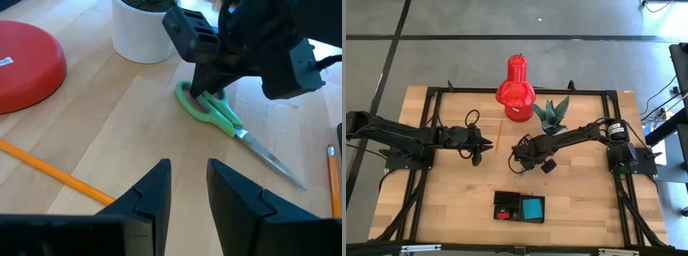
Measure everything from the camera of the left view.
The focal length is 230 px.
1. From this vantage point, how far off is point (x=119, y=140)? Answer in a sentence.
The depth of point (x=119, y=140) is 9.9 in.
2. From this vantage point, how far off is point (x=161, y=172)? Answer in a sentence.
The depth of point (x=161, y=172) is 3.5 in.
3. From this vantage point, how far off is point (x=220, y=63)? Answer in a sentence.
The depth of point (x=220, y=63) is 9.7 in.
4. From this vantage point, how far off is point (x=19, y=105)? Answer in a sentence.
The depth of point (x=19, y=105) is 9.5 in.
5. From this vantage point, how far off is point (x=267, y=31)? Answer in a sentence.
The depth of point (x=267, y=31) is 8.3 in.
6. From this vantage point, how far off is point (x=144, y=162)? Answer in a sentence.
The depth of point (x=144, y=162) is 9.5 in.
